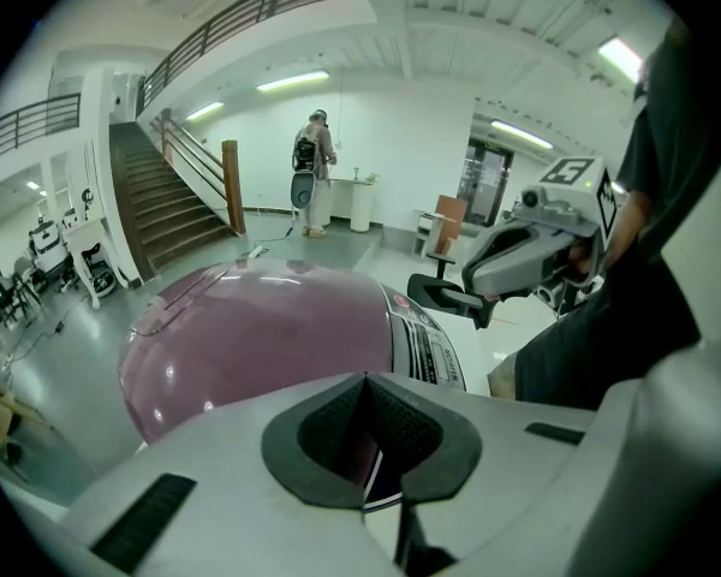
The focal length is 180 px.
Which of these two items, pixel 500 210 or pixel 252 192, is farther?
pixel 500 210

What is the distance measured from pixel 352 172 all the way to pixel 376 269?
5.532 feet

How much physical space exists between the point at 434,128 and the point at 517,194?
10.576 feet

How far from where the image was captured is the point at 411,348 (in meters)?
0.142

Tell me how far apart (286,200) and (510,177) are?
5.181 meters

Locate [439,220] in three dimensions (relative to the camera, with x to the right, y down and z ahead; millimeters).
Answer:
(1080, -932, 2275)

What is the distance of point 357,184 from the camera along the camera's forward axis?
2.298 m

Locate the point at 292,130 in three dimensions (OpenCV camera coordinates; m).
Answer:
(-1.151, -2.671, 2.357)

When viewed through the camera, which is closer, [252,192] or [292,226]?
[292,226]

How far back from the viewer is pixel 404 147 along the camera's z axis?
216.8 centimetres

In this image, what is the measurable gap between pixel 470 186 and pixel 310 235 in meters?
4.231

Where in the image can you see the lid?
(261, 341)

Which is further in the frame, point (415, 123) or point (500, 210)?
point (500, 210)

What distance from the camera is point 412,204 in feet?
8.530

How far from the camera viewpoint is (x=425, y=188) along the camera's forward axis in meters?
2.417

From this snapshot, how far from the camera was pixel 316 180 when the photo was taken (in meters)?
2.054

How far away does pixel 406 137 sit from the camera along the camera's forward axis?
2.084 metres

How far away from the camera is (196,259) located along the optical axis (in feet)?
5.175
